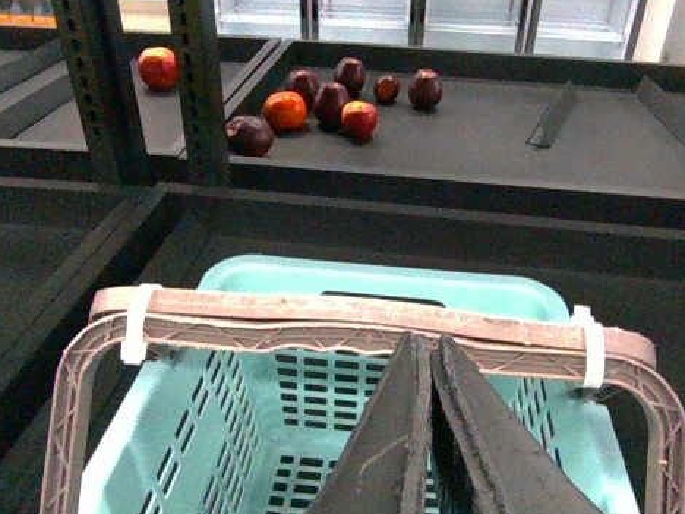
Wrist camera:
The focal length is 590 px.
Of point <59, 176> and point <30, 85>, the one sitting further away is point <30, 85>.
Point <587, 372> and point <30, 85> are 1632 millimetres apart.
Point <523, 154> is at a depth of 1130 millimetres.
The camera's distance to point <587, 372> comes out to 252 millimetres.
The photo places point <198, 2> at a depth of 709 millimetres.
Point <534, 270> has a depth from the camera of 811 millimetres.
